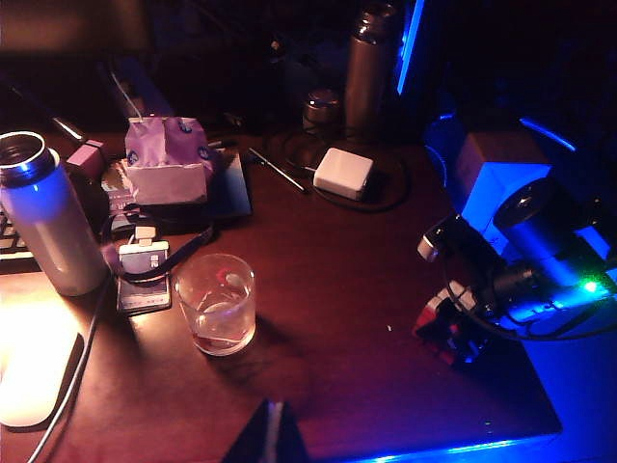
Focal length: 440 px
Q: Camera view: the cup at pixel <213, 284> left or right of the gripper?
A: Left, I think.
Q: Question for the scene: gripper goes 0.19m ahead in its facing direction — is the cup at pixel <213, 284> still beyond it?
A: Yes
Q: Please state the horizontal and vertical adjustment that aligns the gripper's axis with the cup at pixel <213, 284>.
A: Shift 0.114m to the left and 0.218m down.
